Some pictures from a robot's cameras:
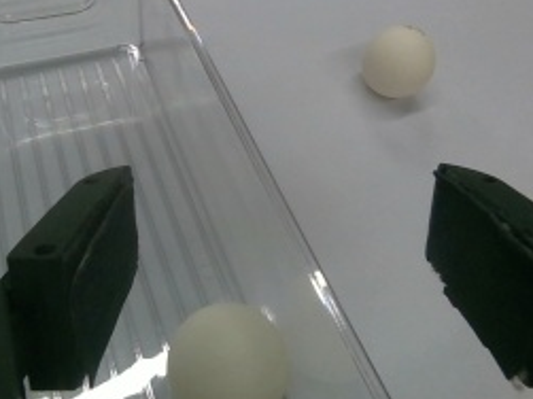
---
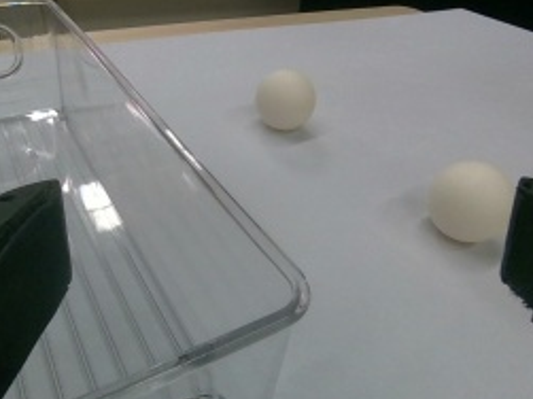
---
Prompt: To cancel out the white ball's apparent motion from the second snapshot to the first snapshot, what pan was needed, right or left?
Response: right

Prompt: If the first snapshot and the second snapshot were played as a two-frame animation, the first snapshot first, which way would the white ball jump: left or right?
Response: left

